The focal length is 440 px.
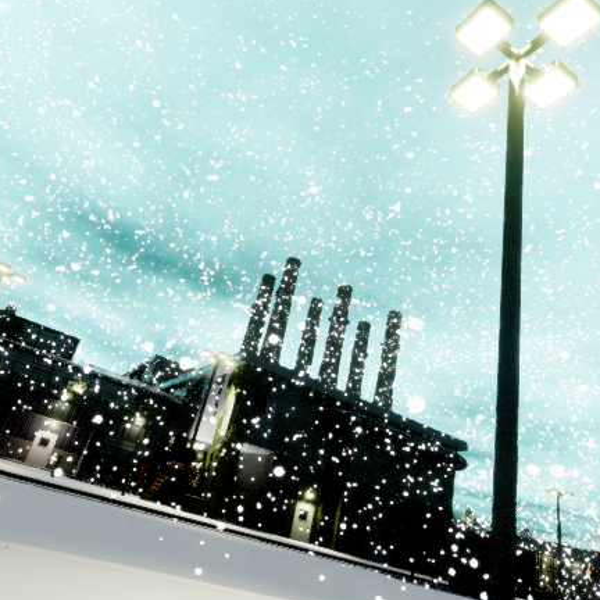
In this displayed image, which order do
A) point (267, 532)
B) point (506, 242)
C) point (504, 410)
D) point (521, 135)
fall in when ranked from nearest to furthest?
point (504, 410) < point (506, 242) < point (521, 135) < point (267, 532)

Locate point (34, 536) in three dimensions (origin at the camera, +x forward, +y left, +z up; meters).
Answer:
(8.46, 5.45, -4.86)

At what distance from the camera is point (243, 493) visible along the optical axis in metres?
30.3

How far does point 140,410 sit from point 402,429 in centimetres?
2143

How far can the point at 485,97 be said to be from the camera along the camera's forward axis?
9.26 metres

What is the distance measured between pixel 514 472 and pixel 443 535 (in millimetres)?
25842

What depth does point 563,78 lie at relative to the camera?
8.67 meters

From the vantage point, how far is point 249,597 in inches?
294

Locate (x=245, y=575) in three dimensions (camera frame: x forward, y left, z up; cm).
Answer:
(1144, 150, -727)

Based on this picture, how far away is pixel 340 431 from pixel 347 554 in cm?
822

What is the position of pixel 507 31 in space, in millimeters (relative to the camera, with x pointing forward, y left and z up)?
(8085, -3472, 4558)

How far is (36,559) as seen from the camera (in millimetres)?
5797

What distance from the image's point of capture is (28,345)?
34260mm

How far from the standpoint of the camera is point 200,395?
123 ft

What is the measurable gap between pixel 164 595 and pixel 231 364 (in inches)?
976

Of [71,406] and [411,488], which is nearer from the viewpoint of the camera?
[71,406]

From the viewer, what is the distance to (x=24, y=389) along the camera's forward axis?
30.8m

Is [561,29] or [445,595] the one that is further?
[445,595]

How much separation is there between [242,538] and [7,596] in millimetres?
20858

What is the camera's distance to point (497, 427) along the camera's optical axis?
18.5 feet

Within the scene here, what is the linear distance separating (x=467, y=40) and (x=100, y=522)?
15.5 meters

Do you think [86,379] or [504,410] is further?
[86,379]

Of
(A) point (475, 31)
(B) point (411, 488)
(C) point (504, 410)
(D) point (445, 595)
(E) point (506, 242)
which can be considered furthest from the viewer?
(B) point (411, 488)
